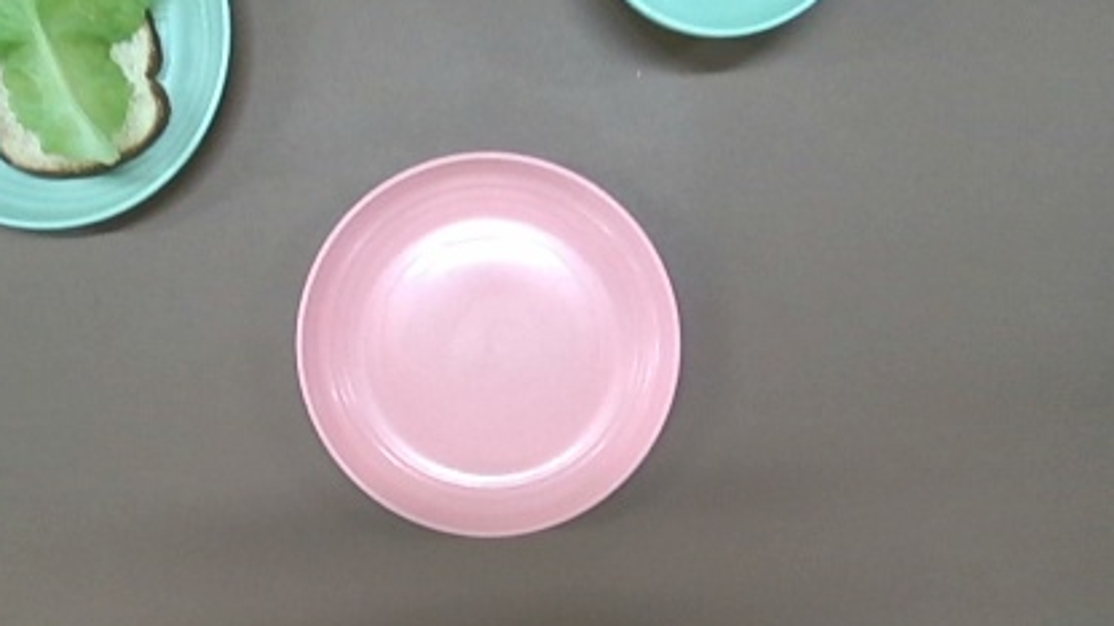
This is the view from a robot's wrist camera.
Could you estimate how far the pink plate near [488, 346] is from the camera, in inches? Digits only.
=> 21.8
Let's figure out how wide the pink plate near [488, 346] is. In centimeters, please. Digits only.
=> 19.8
